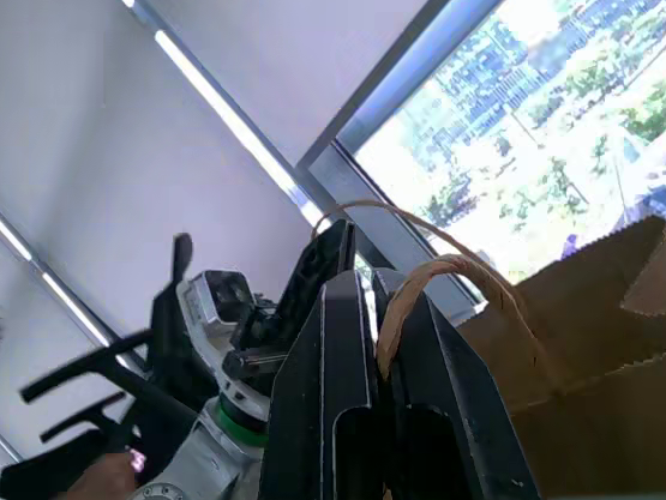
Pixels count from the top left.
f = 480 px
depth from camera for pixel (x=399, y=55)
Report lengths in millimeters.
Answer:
853 mm
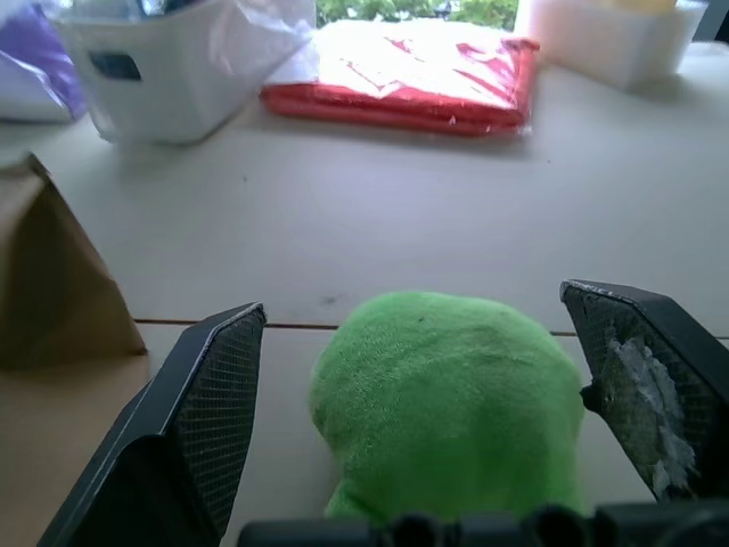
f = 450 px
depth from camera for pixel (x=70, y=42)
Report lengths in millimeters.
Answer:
305 mm
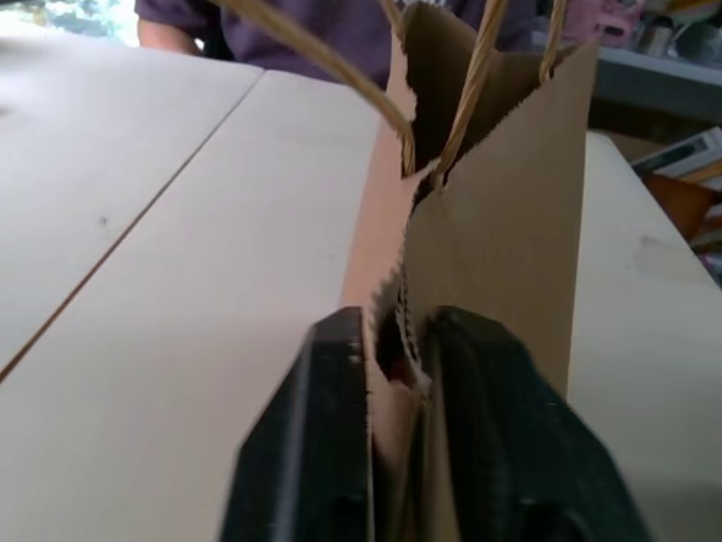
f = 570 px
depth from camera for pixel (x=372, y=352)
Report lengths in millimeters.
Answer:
79 mm
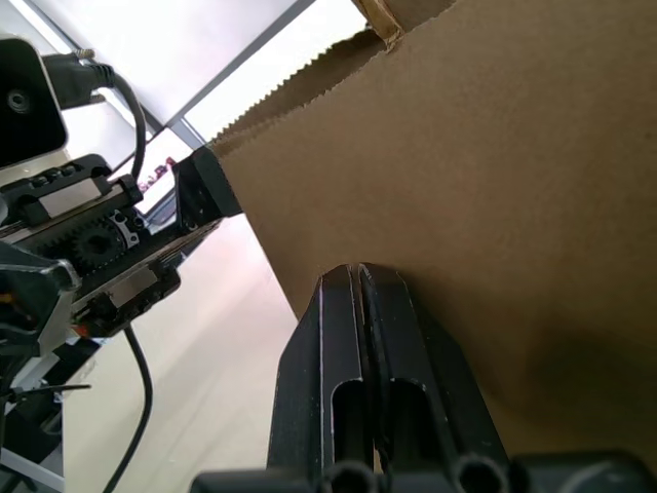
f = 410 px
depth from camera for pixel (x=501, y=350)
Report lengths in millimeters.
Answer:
82 mm
